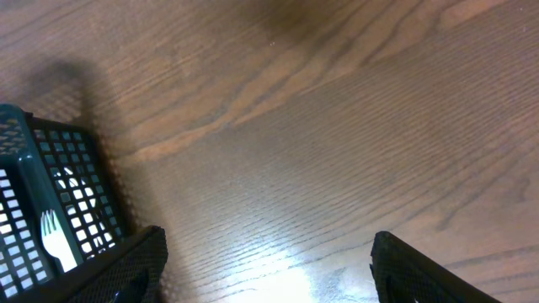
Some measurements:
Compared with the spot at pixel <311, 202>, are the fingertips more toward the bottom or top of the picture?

Bottom.

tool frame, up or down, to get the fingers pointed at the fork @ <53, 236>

Down.

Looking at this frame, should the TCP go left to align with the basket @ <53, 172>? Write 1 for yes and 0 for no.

1

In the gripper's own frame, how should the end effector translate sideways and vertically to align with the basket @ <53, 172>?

Left 19.0 centimeters; down 4.6 centimeters.

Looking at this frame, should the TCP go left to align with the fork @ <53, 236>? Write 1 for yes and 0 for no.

1

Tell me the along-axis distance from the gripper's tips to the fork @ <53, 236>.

16.2 centimeters.

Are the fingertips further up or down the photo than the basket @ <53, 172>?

Down.

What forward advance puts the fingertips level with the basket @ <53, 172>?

13.7 centimeters.

